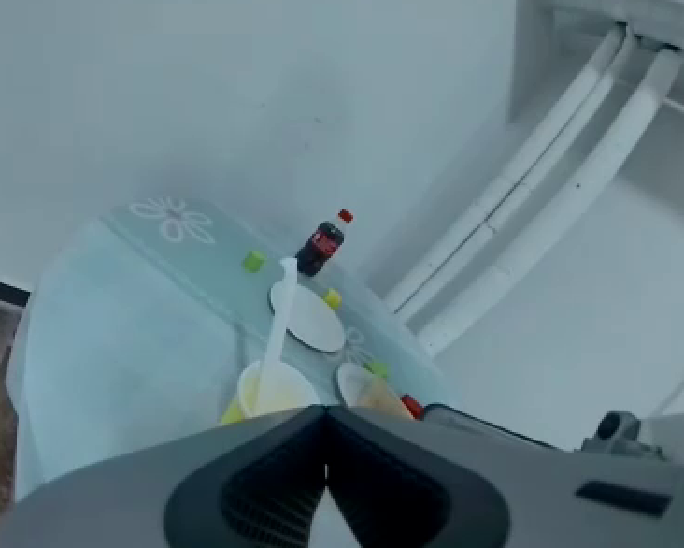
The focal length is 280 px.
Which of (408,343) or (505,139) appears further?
(505,139)

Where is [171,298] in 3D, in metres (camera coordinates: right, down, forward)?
(-0.196, 0.028, 0.289)

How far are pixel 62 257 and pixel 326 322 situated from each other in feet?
1.285

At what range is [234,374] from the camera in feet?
0.903

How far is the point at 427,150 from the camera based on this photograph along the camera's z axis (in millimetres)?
936

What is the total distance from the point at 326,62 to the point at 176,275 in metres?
0.661

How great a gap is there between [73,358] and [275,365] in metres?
0.166

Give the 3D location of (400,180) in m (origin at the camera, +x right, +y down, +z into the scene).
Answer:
(0.212, -0.332, 0.973)

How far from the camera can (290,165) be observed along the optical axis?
2.557 feet

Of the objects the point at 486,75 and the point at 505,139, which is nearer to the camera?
the point at 486,75

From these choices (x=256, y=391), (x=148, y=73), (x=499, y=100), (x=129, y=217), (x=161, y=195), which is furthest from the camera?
(x=499, y=100)

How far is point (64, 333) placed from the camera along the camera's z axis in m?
0.168

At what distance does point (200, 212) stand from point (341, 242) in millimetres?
288

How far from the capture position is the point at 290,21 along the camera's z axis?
53.7cm

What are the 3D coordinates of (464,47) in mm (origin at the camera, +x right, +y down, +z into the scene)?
(408, -725, 738)

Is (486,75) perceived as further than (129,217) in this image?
Yes

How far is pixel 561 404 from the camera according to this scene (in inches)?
24.93

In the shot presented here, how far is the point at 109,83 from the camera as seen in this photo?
0.443 meters

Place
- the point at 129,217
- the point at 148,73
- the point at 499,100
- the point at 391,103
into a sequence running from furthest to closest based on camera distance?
the point at 499,100
the point at 391,103
the point at 148,73
the point at 129,217

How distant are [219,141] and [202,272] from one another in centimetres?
46.0

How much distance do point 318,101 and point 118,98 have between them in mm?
506

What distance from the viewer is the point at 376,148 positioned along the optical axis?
0.858m

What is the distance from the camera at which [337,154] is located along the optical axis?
2.679 feet
